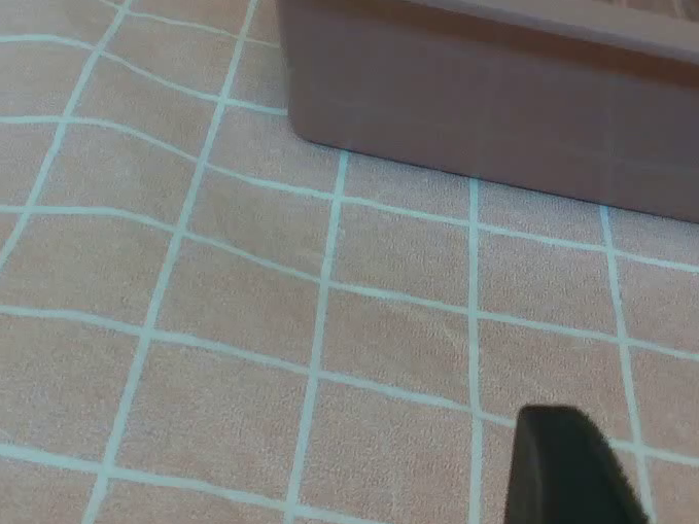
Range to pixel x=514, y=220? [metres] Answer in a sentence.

Pixel x=514, y=220 sits about 0.327 m away.

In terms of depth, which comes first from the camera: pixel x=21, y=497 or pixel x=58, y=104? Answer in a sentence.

Pretty sure it's pixel x=21, y=497.

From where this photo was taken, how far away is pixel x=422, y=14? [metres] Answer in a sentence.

It's about 0.260 m away.

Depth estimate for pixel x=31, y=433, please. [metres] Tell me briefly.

Looks like 0.234 m.

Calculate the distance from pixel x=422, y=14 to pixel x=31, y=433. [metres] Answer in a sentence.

I'd say 0.154 m.

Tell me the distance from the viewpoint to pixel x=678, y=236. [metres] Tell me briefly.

Maybe 0.338 m.

